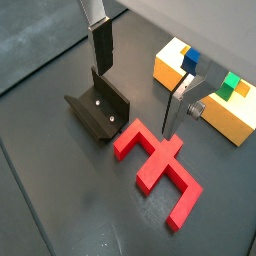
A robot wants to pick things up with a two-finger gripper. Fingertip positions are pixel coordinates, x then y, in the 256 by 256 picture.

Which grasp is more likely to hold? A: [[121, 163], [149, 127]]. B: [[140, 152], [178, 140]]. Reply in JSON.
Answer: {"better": "B", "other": "off_balance"}

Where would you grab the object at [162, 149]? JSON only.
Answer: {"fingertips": [[144, 158], [163, 187]]}

